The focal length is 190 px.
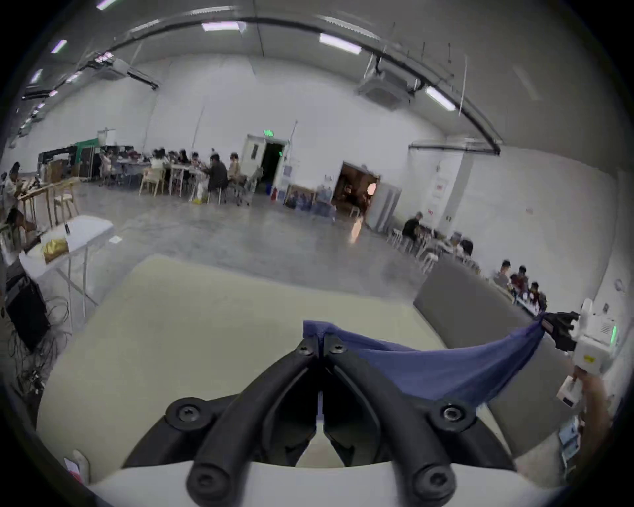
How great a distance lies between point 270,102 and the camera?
191.74 inches

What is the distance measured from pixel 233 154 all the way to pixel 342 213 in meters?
4.784

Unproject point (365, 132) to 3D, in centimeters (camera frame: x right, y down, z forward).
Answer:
(176.1, -445.4, 580.0)

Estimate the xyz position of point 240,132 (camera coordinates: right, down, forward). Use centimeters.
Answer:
(-260.1, -410.5, 514.8)

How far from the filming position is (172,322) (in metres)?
0.608

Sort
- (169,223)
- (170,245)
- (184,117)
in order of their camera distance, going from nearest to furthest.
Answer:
(170,245)
(169,223)
(184,117)

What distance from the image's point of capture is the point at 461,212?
6190 mm

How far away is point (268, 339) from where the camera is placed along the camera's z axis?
2.424ft

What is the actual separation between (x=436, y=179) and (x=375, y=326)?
8400mm

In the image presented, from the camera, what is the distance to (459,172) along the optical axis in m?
5.685

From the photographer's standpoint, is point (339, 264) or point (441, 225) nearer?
point (339, 264)

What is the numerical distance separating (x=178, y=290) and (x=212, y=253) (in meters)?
1.507

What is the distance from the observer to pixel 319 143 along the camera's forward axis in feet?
18.999

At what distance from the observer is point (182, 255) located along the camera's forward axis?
72.60 inches

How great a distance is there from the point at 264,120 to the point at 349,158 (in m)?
3.282

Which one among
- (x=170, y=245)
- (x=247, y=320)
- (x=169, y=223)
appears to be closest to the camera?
(x=247, y=320)

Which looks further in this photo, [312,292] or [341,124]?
[341,124]

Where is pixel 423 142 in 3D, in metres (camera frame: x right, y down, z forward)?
(4.403, -4.673, 6.136)

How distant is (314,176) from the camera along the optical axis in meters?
6.242

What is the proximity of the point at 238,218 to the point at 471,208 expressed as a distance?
812.6 cm

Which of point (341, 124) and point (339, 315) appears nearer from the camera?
point (339, 315)

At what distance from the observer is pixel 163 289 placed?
734 millimetres

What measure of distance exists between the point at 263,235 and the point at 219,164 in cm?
211.3
